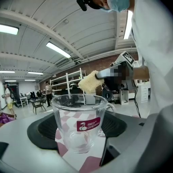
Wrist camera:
(1) Give the depth of the surface at 47,65 relative to the camera. Report lengths in feet. A rough figure will do. Format: JSON
Solution: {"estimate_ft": 10}
(2) I'd like the distance from the camera to the surface at 55,66. Report lengths in feet. A rough figure will do. Format: JSON
Solution: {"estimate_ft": 10}
(3) distance from camera to the surface at 42,50, in feet? A rough figure will do. Format: JSON
Solution: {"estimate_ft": 5}
